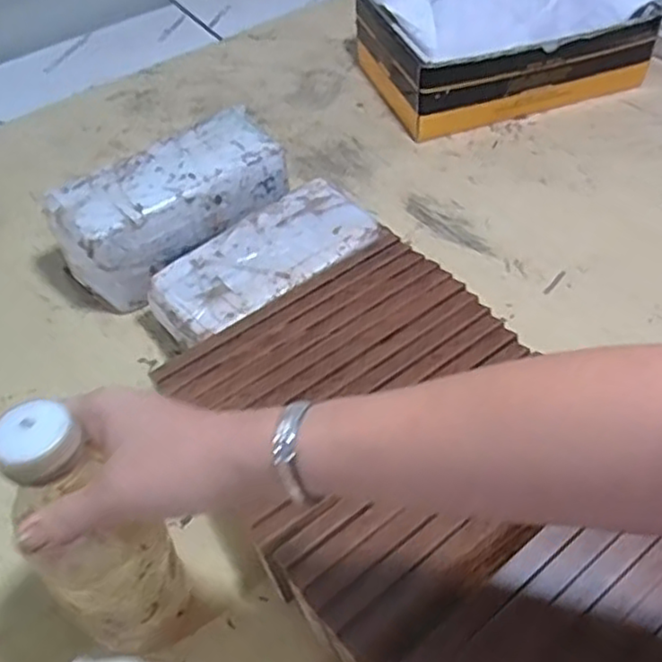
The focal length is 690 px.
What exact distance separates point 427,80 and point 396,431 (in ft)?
1.924

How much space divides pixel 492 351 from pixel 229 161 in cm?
30.9

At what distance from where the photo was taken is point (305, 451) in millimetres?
305

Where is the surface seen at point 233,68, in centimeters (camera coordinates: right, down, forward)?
(-14.1, -38.0, 100.0)

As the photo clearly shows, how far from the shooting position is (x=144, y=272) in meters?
0.636

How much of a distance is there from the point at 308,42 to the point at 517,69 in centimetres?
36.2

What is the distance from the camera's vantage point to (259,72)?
3.230 feet

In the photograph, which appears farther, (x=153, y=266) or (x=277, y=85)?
(x=277, y=85)

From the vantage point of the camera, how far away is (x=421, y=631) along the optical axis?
40.3cm

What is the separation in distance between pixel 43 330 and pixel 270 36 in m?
0.619

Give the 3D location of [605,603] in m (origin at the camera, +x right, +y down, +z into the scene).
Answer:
(0.158, 0.156, 0.400)

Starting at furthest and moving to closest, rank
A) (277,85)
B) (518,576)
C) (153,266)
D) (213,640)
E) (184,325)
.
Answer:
1. (277,85)
2. (153,266)
3. (184,325)
4. (213,640)
5. (518,576)

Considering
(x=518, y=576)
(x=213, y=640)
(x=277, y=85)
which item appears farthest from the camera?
(x=277, y=85)

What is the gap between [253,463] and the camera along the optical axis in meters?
0.314

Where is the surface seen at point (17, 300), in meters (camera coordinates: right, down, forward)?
(-0.314, -0.030, 0.693)

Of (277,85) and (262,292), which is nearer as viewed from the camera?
(262,292)

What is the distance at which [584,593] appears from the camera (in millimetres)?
402

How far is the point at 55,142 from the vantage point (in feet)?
2.899

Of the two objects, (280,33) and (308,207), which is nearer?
(308,207)

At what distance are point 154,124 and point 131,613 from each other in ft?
2.239

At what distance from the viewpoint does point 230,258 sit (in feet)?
2.037

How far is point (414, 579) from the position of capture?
0.413 m

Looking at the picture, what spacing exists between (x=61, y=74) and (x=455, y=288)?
793 millimetres
